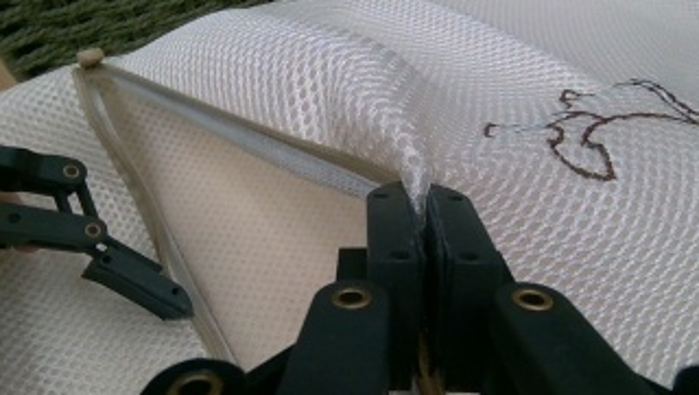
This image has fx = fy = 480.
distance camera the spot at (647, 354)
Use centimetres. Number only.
16.6
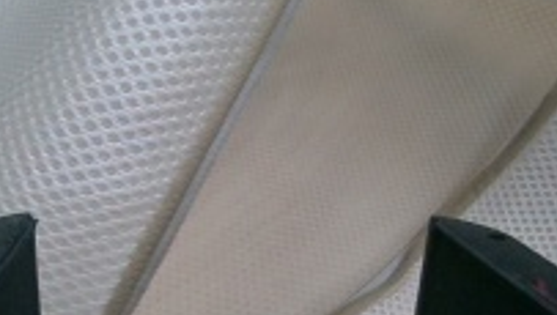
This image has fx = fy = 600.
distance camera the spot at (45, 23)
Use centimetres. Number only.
18.5
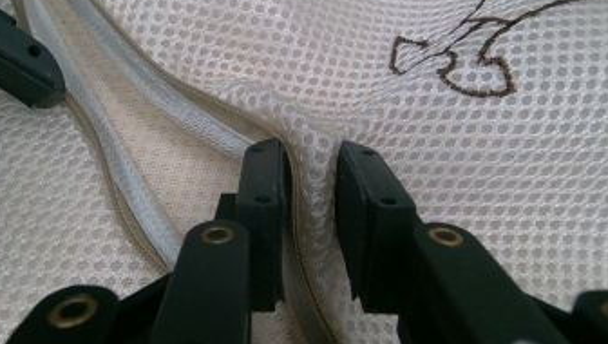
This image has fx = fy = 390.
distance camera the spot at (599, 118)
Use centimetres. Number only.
11.6
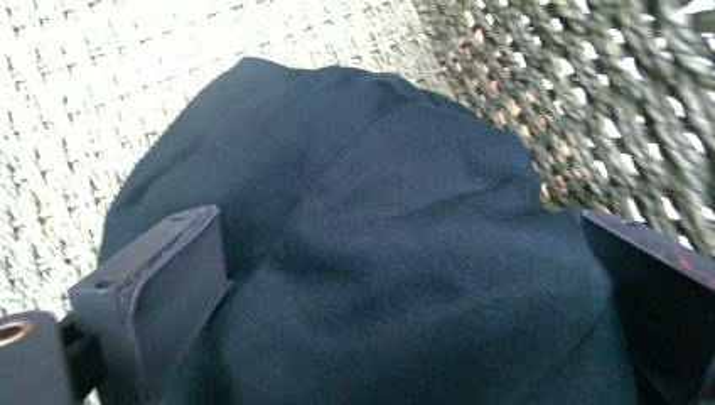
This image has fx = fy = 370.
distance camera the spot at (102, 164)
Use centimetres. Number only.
17.5
